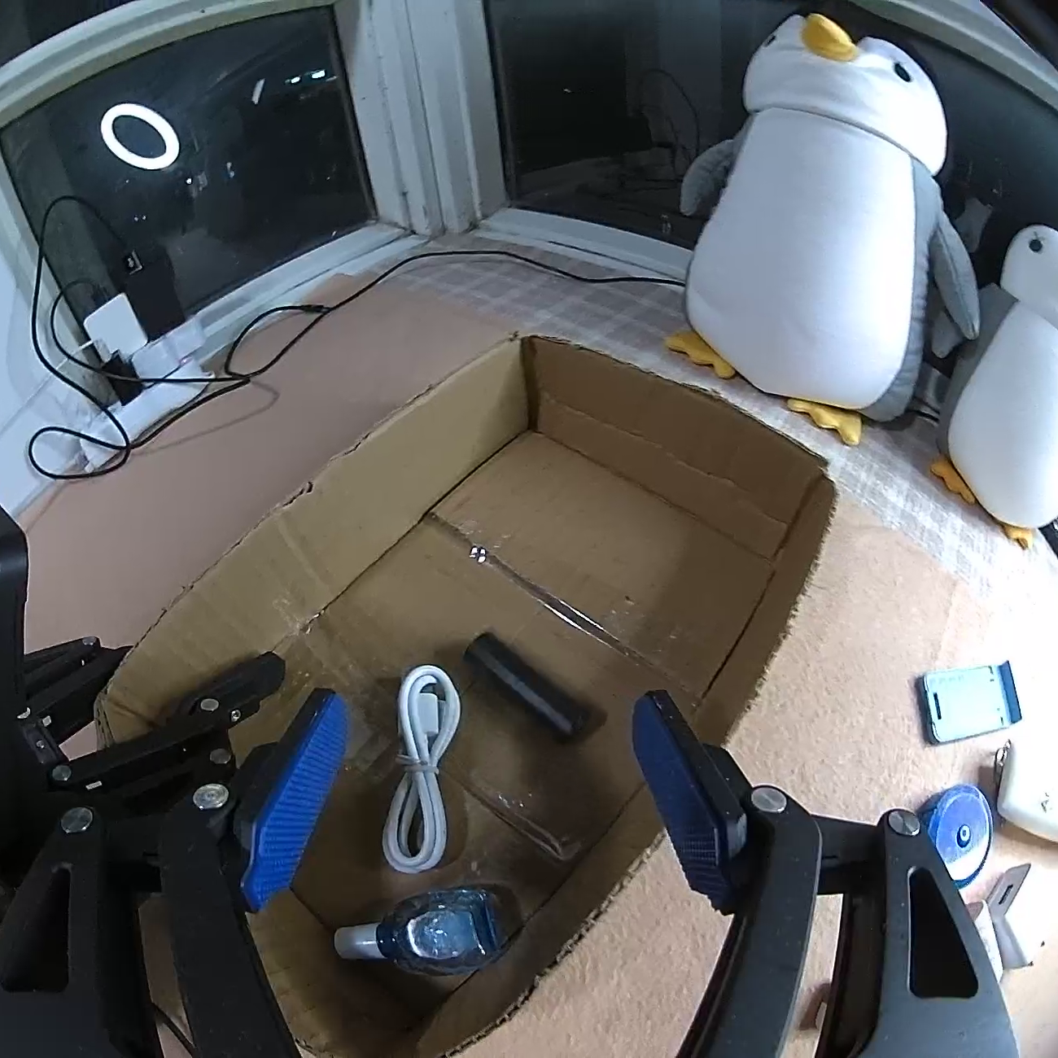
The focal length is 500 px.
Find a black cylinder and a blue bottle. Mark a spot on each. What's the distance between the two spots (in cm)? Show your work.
Black cylinder: at (527, 687), depth: about 18.3 cm
Blue bottle: at (442, 933), depth: about 12.7 cm
Offset in the image plane: about 7.6 cm
Depth offset = 18.3 - 12.7 = 5.6 cm
Total distance = sqrt(offset in the image plane^2 + depth offset^2) = sqrt(7.6^2 + 5.6^2) = 9.4 cm
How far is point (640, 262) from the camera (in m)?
0.40
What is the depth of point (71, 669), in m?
0.15
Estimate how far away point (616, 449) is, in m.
0.24
